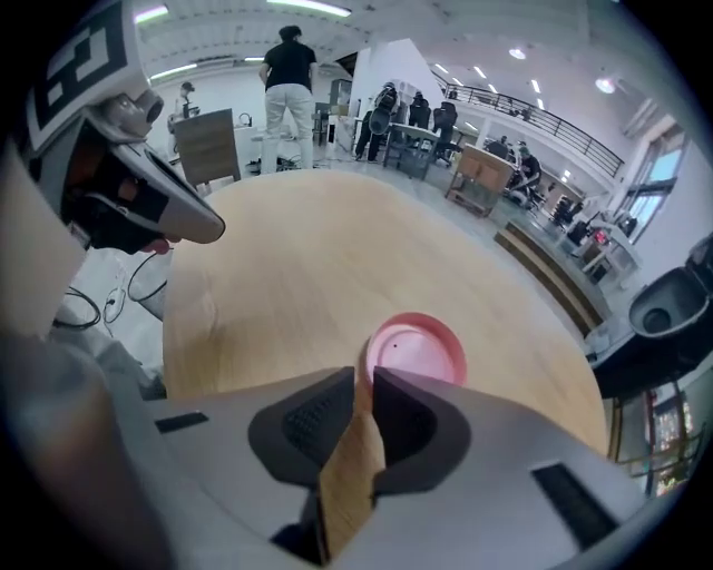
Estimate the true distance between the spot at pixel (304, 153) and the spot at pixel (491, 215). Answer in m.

~2.415 m.

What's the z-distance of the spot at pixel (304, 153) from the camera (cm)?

~137.0 cm.

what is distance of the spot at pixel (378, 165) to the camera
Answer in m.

~2.546 m.

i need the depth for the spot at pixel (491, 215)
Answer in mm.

~1853 mm.

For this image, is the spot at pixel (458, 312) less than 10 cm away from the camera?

Nope.

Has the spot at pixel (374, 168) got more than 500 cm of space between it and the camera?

Nope.

